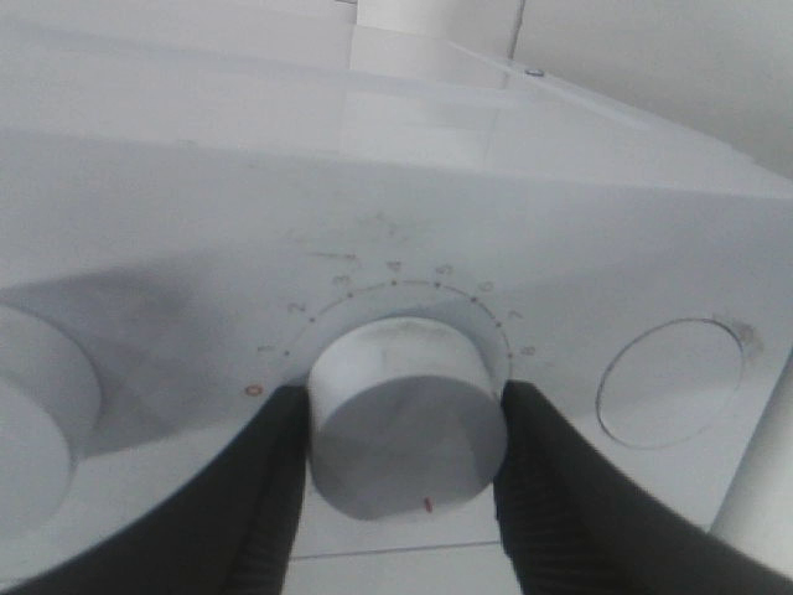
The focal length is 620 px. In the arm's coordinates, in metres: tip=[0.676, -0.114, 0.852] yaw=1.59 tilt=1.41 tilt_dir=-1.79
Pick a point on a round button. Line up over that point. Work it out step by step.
Round button: at (669, 383)
Spot straight below the gripper: (612, 420)
Gap right in the picture ≈ -0.002 m
Gap up in the picture ≈ 0.007 m
Picture right, in the arm's axes = (cos(yaw), sin(yaw)) = (cos(1.59), sin(1.59)) = (-0.019, 1.000)
Picture up, in the arm's axes = (-sin(yaw), cos(yaw)) = (-1.000, -0.019)
Move = gap right × picture right + gap up × picture up = -0.002 × (-0.019, 1.000) + 0.007 × (-1.000, -0.019) = (-0.007, -0.002) m
Target = tip + move = (0.676, -0.114) + (-0.007, -0.002) = (0.669, -0.116) m
Length of the move = √((-0.007)² + (-0.002)²) = 0.007 m
Lined up already (within 0.02 m)? 0.007 < 0.02, so yes
